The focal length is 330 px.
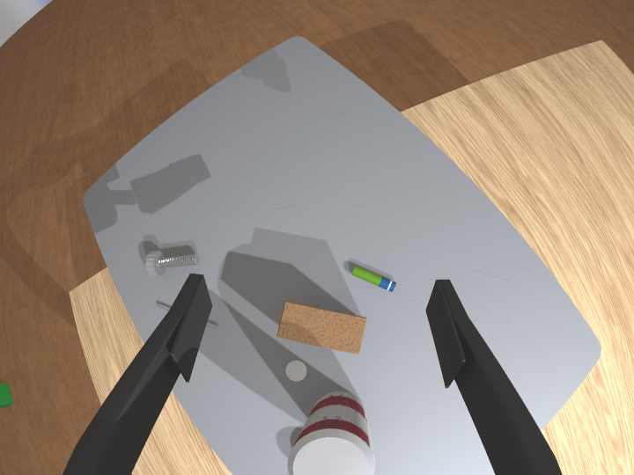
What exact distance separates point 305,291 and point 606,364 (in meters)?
0.373

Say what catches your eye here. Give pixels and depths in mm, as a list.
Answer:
- battery (373, 278): 311 mm
- bolt (161, 263): 329 mm
- can (334, 439): 164 mm
- coin (296, 370): 302 mm
- box (321, 327): 244 mm

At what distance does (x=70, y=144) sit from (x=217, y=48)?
3.139ft

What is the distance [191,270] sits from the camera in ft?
1.128

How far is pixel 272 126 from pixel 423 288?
258mm

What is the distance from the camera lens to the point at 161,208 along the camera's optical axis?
0.370 metres

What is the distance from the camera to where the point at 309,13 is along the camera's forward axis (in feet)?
4.752

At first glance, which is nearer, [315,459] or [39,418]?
[315,459]

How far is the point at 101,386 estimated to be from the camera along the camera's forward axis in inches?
12.41

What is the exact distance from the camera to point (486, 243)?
0.319 metres

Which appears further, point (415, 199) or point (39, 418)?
point (39, 418)

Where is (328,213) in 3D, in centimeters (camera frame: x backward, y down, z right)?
(-34.6, -2.6, 1.2)

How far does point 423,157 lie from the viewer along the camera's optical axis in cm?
35.4

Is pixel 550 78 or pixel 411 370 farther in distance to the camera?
pixel 550 78

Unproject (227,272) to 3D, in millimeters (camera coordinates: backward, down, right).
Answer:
(-339, 37, -95)

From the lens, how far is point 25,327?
112.4 cm

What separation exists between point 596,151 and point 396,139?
0.998 ft

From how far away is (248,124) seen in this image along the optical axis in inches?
15.36
